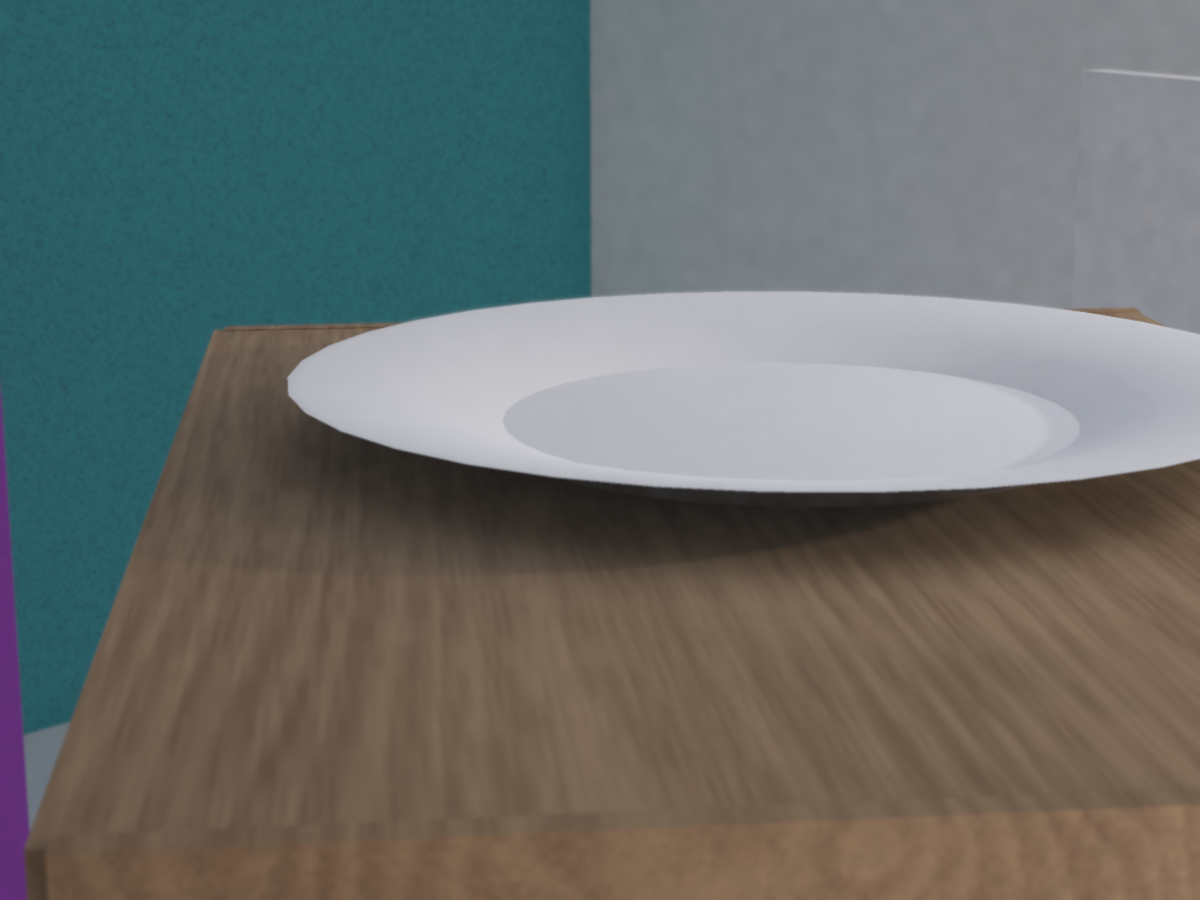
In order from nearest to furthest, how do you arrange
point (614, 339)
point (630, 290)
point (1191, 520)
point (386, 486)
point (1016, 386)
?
point (1191, 520)
point (386, 486)
point (1016, 386)
point (614, 339)
point (630, 290)

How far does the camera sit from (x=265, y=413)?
0.60m

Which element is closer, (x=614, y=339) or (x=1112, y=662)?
(x=1112, y=662)

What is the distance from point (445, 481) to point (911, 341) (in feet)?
0.59

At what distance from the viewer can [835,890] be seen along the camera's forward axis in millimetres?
330

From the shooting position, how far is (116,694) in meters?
0.38

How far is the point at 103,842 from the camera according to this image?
12.61 inches

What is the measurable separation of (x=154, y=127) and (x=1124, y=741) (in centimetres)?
356.7

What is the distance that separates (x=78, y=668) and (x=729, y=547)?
3.51 m

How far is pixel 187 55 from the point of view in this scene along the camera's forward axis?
3.81 meters

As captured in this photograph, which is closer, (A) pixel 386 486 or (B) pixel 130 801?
(B) pixel 130 801

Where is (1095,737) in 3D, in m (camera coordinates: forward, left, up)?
(0.361, -0.079, -0.046)

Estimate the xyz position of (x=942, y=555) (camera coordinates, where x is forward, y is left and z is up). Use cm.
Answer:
(46.5, -7.0, -2.2)

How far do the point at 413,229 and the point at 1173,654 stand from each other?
3.87 metres

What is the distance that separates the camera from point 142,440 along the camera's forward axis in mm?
3862

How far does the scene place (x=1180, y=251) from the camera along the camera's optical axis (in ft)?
4.48

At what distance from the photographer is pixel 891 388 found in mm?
612
